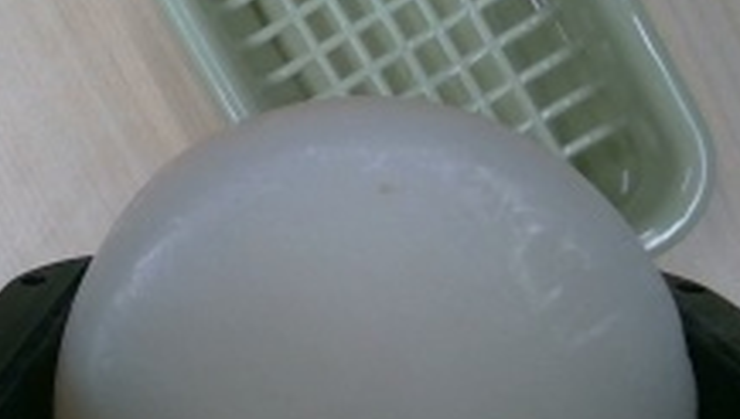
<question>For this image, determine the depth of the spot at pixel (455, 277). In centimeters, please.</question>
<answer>7.0 centimeters</answer>
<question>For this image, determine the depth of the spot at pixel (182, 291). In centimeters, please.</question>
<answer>6.8 centimeters</answer>
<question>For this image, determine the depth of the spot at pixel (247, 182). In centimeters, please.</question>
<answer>7.0 centimeters</answer>
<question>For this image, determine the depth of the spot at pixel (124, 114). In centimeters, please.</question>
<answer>18.2 centimeters</answer>
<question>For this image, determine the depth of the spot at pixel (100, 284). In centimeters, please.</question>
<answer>7.1 centimeters</answer>
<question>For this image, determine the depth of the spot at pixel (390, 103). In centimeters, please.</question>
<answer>7.8 centimeters</answer>
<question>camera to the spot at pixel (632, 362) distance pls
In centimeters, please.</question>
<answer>7.4 centimeters</answer>
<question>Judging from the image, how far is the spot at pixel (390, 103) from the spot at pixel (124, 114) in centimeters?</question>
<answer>12.3 centimeters</answer>
